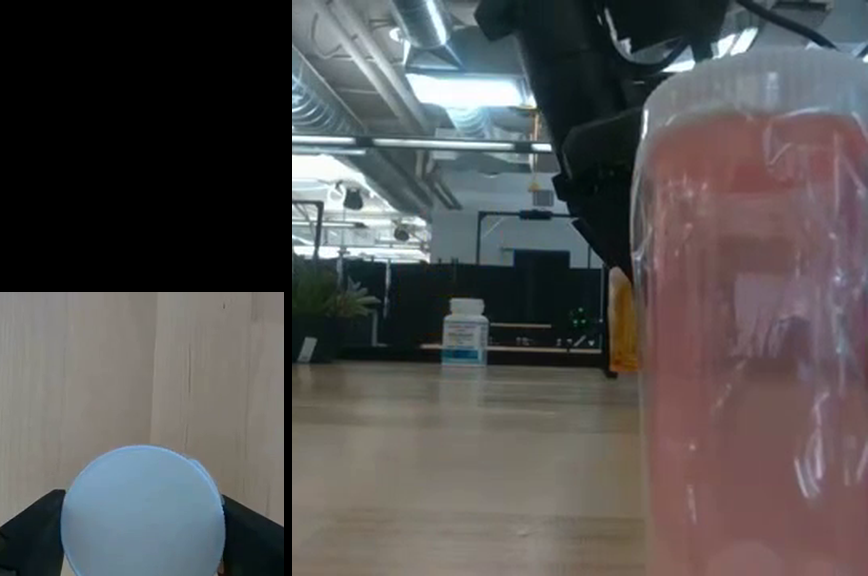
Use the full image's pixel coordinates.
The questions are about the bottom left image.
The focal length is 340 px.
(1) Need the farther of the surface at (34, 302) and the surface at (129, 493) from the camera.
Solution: surface at (34, 302)
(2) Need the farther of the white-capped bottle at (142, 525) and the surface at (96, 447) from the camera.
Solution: surface at (96, 447)
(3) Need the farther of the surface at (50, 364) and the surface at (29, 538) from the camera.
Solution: surface at (50, 364)
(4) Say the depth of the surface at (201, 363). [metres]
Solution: 0.175
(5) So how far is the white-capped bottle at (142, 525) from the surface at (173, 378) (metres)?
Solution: 0.101
